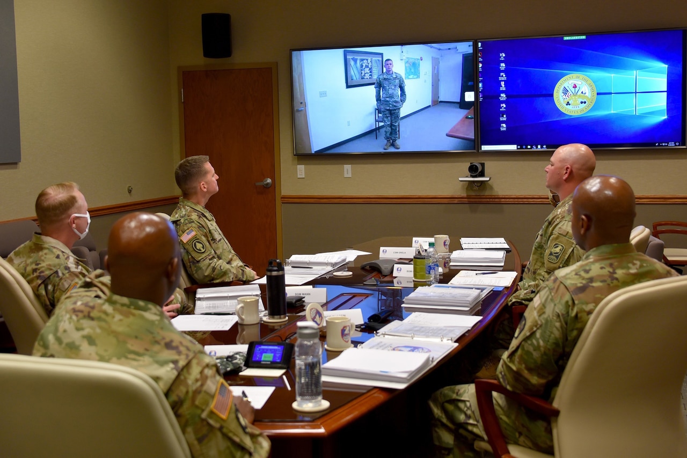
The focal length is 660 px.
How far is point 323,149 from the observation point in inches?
234

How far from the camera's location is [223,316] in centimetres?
252

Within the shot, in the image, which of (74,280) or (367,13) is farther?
(367,13)

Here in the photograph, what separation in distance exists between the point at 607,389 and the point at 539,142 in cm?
394

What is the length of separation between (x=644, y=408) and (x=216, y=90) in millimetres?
5170

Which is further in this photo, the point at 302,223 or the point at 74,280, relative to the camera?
the point at 302,223

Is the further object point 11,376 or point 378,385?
point 378,385

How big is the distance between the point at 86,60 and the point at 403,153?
267 cm

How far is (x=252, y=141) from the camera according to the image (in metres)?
6.15

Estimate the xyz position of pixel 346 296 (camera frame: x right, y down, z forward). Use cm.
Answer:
(1, 29, 284)

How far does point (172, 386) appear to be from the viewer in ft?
4.27

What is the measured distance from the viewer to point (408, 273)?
10.8ft

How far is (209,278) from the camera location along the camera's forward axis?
3367 millimetres

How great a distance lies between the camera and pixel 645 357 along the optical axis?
1729mm

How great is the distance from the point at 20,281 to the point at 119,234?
1257mm

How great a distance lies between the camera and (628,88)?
5.23 metres

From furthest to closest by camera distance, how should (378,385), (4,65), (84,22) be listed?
1. (84,22)
2. (4,65)
3. (378,385)

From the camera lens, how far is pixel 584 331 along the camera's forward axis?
171cm

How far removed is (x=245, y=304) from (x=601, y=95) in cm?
398

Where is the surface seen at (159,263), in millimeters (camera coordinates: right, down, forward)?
(-388, 72, 1401)

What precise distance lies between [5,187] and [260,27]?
108 inches

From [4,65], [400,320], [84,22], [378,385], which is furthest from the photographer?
[84,22]

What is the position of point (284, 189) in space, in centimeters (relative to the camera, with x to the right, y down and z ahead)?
(-55, -37, 616)
